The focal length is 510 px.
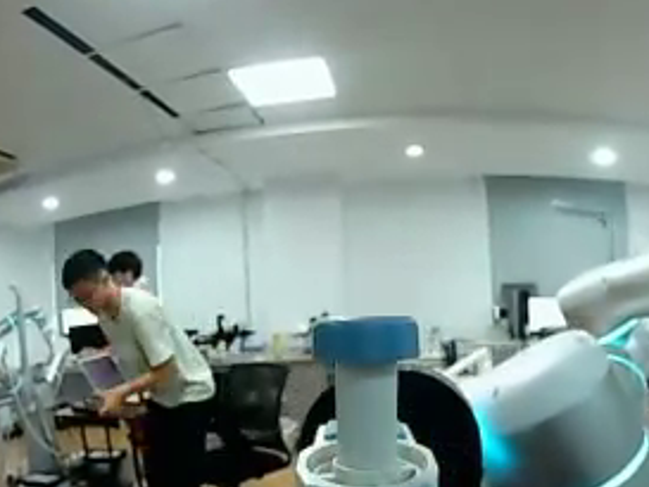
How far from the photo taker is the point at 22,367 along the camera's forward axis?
255.8 centimetres

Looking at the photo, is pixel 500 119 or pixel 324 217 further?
pixel 324 217

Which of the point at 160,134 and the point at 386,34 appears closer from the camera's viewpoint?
the point at 386,34

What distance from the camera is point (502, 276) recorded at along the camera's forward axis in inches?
204.84

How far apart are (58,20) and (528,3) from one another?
88.61 inches

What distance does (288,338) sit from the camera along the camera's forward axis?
419.9 centimetres

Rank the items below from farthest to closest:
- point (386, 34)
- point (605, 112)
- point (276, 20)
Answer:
point (605, 112) → point (386, 34) → point (276, 20)

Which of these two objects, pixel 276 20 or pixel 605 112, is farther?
pixel 605 112

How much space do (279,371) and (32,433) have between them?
1.528 metres

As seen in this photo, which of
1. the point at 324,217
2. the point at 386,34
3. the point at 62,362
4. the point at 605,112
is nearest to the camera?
the point at 386,34

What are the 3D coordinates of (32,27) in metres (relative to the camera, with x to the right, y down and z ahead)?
(-1.406, -1.160, 2.023)

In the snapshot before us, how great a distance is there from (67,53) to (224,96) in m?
1.220

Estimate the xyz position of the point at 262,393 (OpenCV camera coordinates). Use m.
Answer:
(-0.332, 0.778, 2.563)

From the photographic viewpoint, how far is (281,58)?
115.02 inches

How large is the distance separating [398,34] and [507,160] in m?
2.568

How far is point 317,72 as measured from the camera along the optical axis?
3.033 m

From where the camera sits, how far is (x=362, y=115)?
12.843ft

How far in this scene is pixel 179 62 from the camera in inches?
110.53

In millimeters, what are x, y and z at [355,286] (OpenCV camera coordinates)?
(328, 455, 5354)

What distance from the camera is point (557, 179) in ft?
17.334

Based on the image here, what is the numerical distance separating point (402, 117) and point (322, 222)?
1.797 m

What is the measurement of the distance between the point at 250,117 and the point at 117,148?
121.0cm

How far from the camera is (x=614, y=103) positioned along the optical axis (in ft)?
10.848
